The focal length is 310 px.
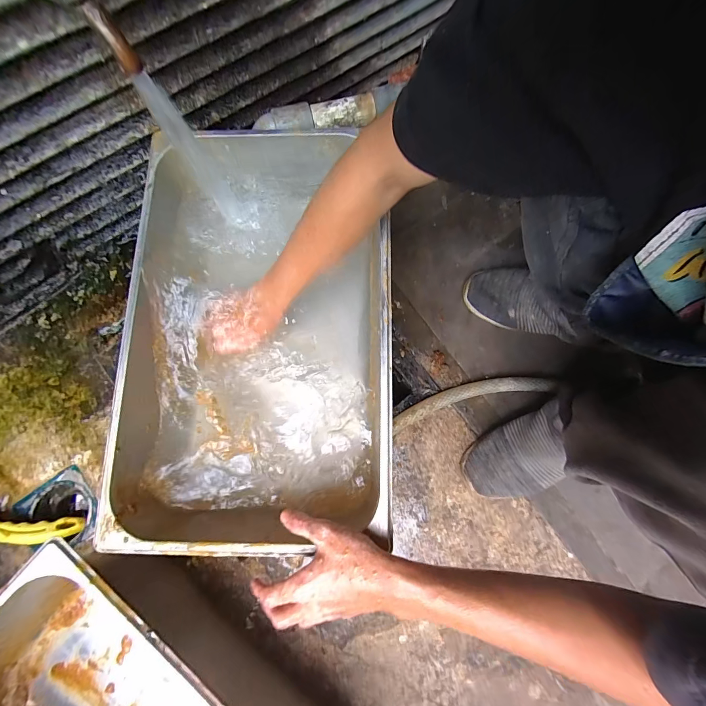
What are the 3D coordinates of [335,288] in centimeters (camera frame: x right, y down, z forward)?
(-2.6, -9.5, 46.4)

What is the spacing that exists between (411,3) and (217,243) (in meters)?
0.484

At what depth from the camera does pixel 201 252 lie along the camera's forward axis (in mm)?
440

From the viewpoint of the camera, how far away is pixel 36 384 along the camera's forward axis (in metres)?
0.508

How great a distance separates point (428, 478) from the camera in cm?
49.2

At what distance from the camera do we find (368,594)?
27.8 cm

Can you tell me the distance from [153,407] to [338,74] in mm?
597

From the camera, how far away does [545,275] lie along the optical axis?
1.191ft

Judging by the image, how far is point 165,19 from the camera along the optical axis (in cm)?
34.4

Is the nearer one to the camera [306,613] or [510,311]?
[306,613]

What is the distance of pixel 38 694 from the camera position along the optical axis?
0.432m

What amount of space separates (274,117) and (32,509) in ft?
2.265

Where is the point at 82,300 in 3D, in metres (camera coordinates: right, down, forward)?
(-0.454, -0.089, 0.526)

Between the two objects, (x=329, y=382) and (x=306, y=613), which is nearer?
(x=306, y=613)

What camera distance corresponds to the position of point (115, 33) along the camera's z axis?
0.263 m

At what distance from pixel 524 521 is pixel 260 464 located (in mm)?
402

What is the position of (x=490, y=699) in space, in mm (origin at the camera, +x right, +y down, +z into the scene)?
(190, 478, 433)

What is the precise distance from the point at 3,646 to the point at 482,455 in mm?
677

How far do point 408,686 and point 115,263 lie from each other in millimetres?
790

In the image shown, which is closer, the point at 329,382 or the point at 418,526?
the point at 329,382

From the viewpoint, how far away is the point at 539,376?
0.508m
